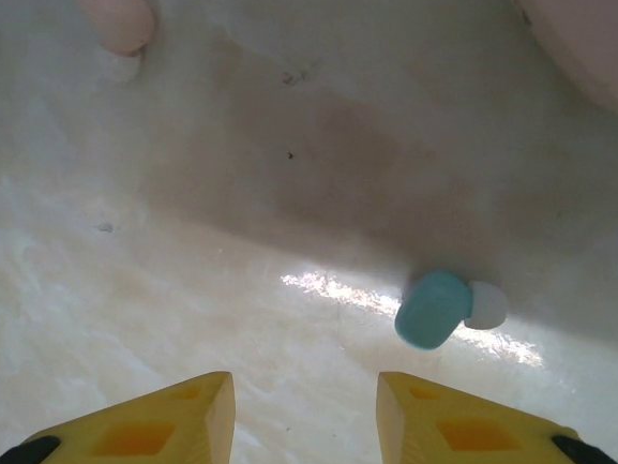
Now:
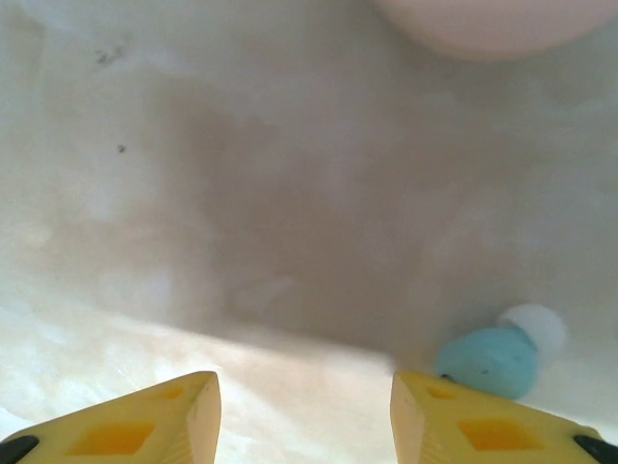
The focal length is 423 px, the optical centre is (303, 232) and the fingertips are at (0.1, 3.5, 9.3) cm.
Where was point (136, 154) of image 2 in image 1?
[303, 162]
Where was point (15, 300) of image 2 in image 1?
[169, 272]
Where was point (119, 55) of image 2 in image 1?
[304, 78]
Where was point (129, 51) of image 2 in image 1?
[313, 76]
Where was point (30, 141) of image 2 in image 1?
[210, 141]
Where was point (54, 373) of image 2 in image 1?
[191, 336]
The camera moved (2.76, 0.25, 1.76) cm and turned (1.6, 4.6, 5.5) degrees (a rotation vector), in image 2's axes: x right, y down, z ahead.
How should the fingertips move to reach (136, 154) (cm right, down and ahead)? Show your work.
In image 1: (303, 162)
Lens distortion: small
Corrected for the turn = (303, 162) rotated by (-1.6, -4.6, -5.5) degrees = (263, 176)
Parallax in x = 263 - 136 = 127 px
Pixels from centre = 263 - 303 = -40 px
Depth = (focal length · move right - pixels from centre · move ahead) / parallax = (423 · 2.76 - (-40) · 1.76) / 127 = (1167.48 - (-70.4)) / 127 = 1237.88 / 127 = 9.7 cm
Right of the camera = (x - centre x) · depth / focal length = (136 - 303) · 9.7 / 423 = -3.8 cm
Down from the camera = (y - centre y) · depth / focal length = (154 - 232) · 9.7 / 423 = -1.8 cm
Offset = (right, down, depth) - fingertips = (-3.8, -1.8, 9.7) - (0.1, 3.5, 9.3) = (-3.9, -5.3, 0.4) cm
Between the fingers? no
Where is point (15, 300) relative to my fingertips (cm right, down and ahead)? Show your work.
In image 1: (169, 272)
Lens distortion: small
Corrected for the turn = (169, 272) rotated by (-1.6, -4.6, -5.5) degrees = (135, 300)
Parallax in x = 135 - 15 = 120 px
Pixels from centre = 135 - 303 = -168 px
Depth = (focal length · move right - pixels from centre · move ahead) / parallax = (423 · 2.76 - (-168) · 1.76) / 120 = (1167.48 - (-295.68)) / 120 = 1463.16 / 120 = 12.2 cm
Right of the camera = (x - centre x) · depth / focal length = (15 - 303) · 12.2 / 423 = -8.3 cm
Down from the camera = (y - centre y) · depth / focal length = (300 - 232) · 12.2 / 423 = 2.0 cm
Offset = (right, down, depth) - fingertips = (-8.3, 2.0, 12.2) - (0.1, 3.5, 9.3) = (-8.4, -1.5, 2.9) cm
Between the fingers? no
